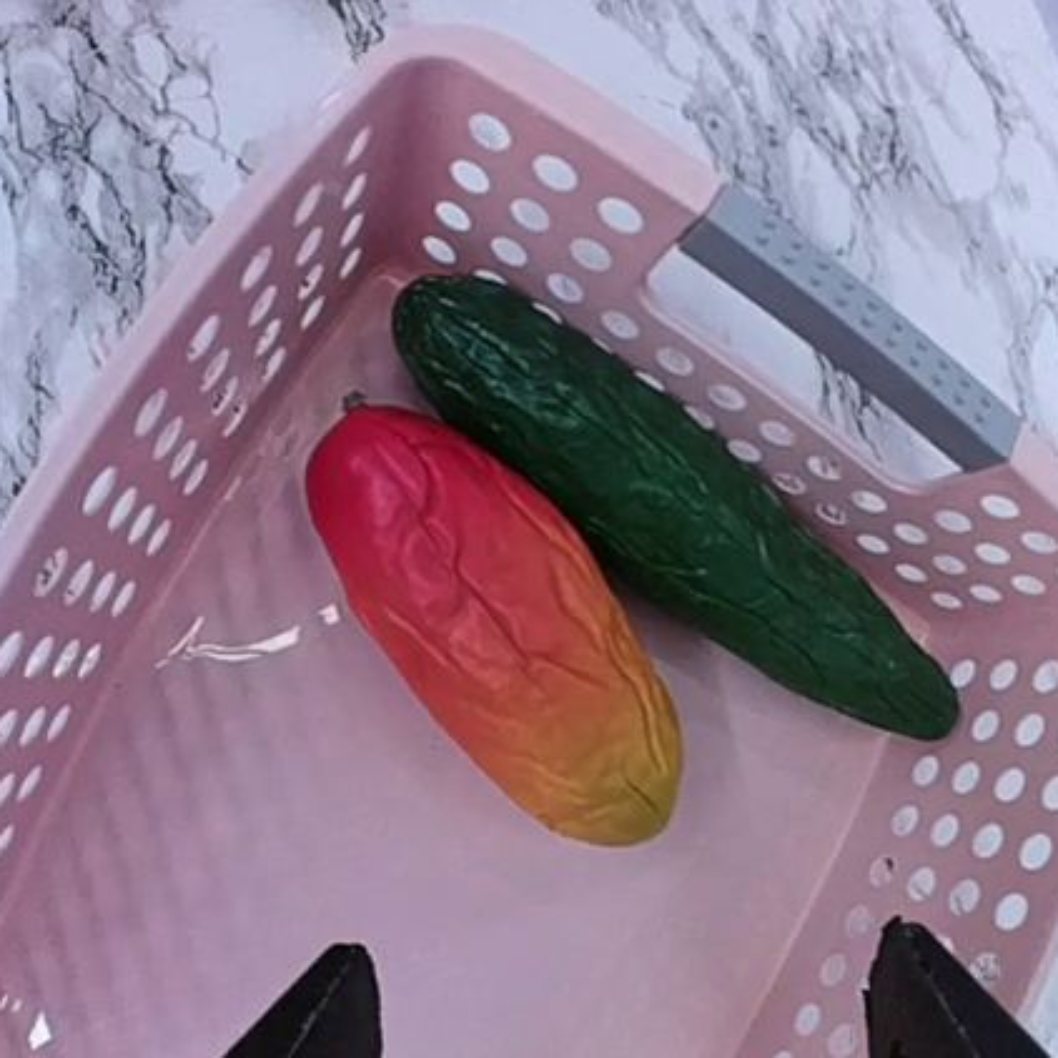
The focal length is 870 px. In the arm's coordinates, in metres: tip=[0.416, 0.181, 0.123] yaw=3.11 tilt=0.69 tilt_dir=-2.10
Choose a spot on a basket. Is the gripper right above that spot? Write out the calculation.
Basket: at (164, 783)
Going straight down, the gripper lands at: (443, 829)
Offset right in the image ≈ -0.066 m
Offset up in the image ≈ 0.010 m
Image right, in the arm's axes = (cos(yaw), sin(yaw)) = (cos(3.11), sin(3.11)) = (-1.000, 0.032)
Image up, in the arm's axes = (-sin(yaw), cos(yaw)) = (-0.032, -1.000)
Move = offset right · image right + offset up · image up = -0.066 · (-1.000, 0.032) + 0.010 · (-0.032, -1.000) = (0.066, -0.012) m
Goal = tip + move = (0.416, 0.181) + (0.066, -0.012) = (0.482, 0.169) m
Distance to move = √(0.066² + (-0.012)²) = 0.067 m
Lined up (within 0.02 m)? 0.067 ≥ 0.02, so no
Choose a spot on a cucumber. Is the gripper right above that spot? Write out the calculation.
Cucumber: at (675, 517)
Going straight down, the gripper lands at: (443, 829)
Offset right in the image ≈ 0.042 m
Offset up in the image ≈ 0.070 m
Image right, in the arm's axes = (cos(yaw), sin(yaw)) = (cos(3.11), sin(3.11)) = (-1.000, 0.032)
Image up, in the arm's axes = (-sin(yaw), cos(yaw)) = (-0.032, -1.000)
Move = offset right · image right + offset up · image up = 0.042 · (-1.000, 0.032) + 0.070 · (-0.032, -1.000) = (-0.044, -0.069) m
Goal = tip + move = (0.416, 0.181) + (-0.044, -0.069) = (0.372, 0.112) m
Distance to move = √((-0.044)² + (-0.069)²) = 0.082 m
Lined up (within 0.02 m)? 0.082 ≥ 0.02, so no
